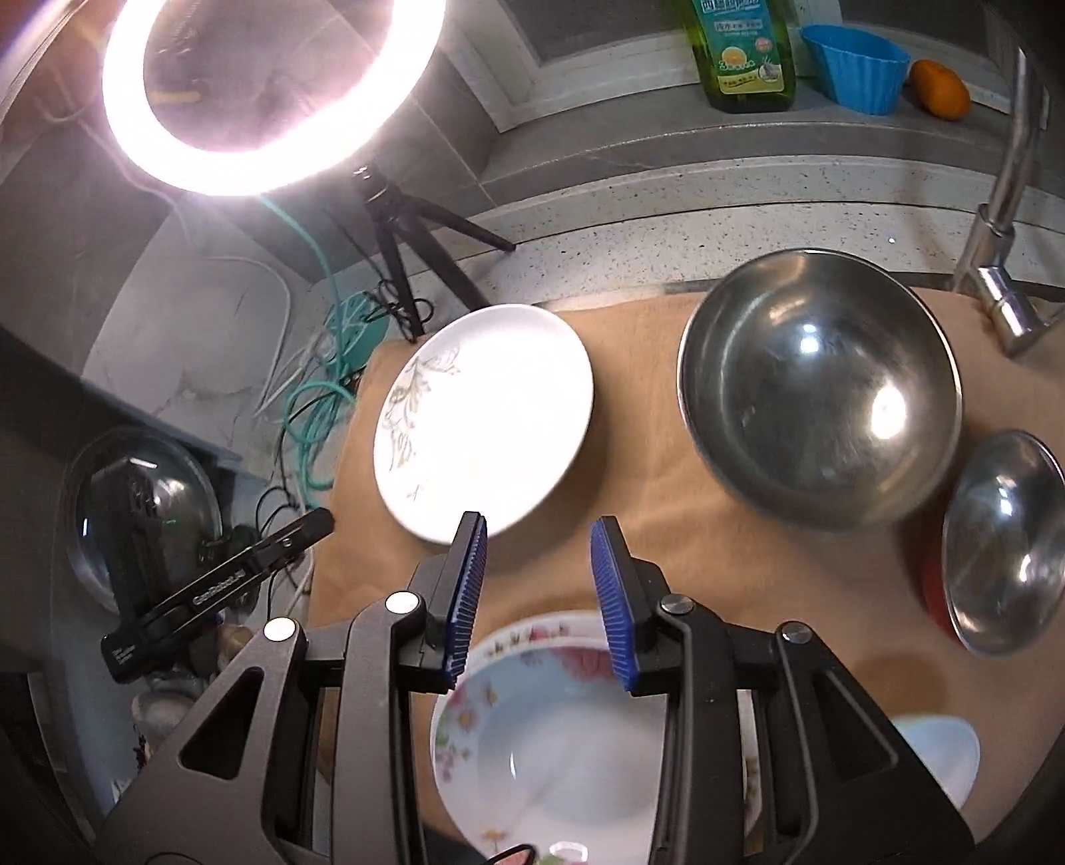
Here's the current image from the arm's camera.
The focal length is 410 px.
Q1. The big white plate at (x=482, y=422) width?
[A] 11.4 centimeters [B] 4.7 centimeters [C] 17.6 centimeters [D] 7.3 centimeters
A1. C

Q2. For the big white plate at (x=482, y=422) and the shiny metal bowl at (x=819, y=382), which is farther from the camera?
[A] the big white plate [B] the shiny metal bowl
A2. A

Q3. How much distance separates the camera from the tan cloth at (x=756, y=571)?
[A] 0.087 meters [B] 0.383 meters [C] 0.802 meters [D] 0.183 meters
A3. D

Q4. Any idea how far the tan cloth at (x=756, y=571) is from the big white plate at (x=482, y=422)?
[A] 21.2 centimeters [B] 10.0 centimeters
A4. A

